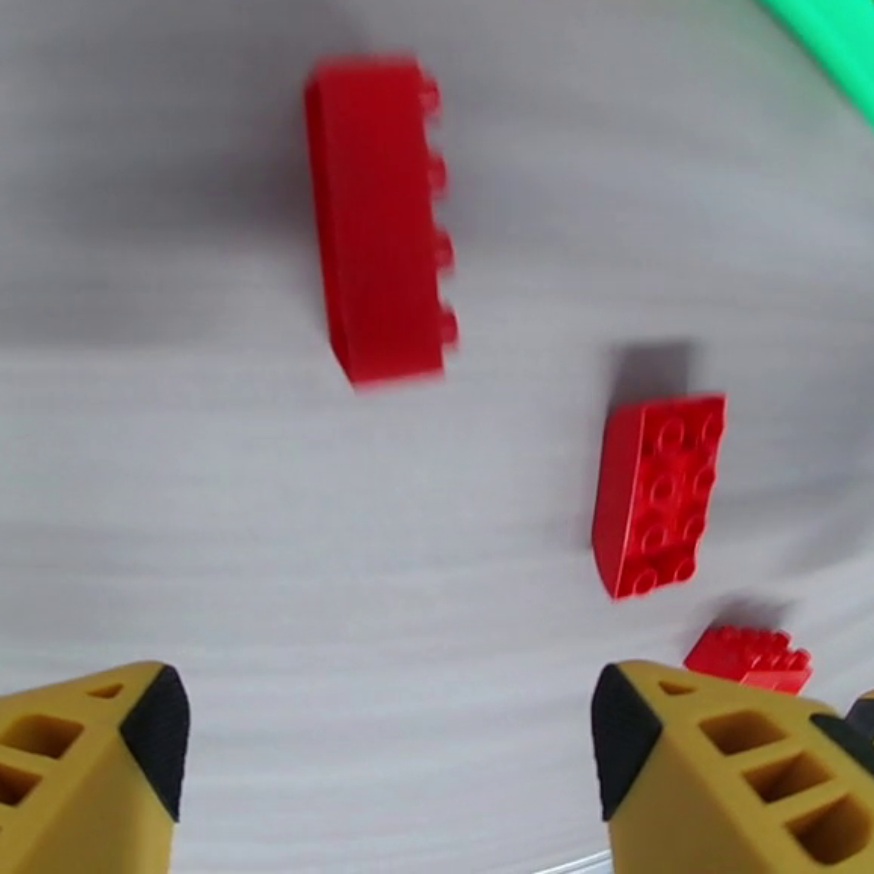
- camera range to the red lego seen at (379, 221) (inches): 4.5
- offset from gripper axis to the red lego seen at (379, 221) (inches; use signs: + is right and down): 0.0, -2.4
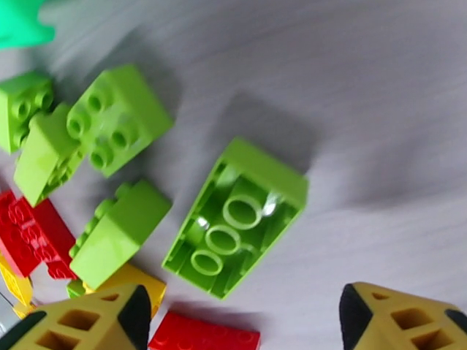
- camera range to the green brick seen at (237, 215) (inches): 4.1
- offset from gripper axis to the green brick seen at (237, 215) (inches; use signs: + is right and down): -0.2, -0.7
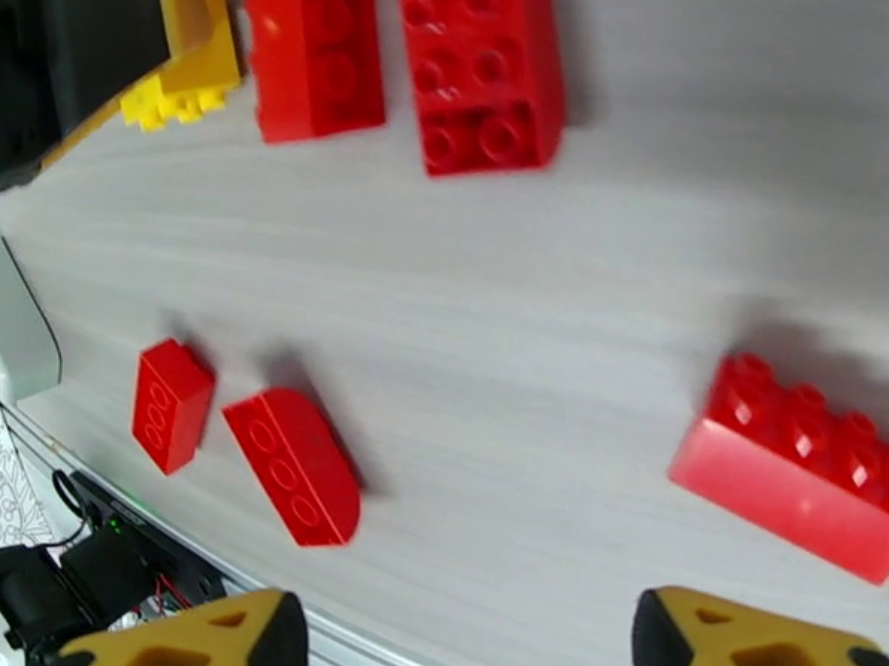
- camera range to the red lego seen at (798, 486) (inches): 4.6
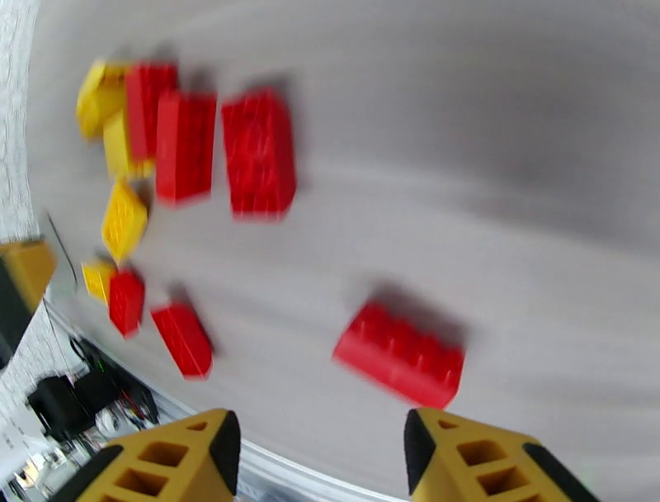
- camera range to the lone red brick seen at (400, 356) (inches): 6.1
